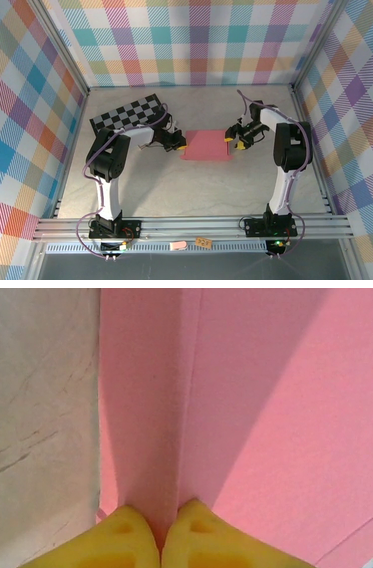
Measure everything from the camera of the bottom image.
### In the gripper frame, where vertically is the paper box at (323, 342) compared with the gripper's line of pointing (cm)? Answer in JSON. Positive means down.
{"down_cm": -3.4}

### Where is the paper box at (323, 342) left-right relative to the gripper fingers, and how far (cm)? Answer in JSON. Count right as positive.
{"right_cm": 4.7}

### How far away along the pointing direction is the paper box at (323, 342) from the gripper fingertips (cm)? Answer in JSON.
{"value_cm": 3.8}

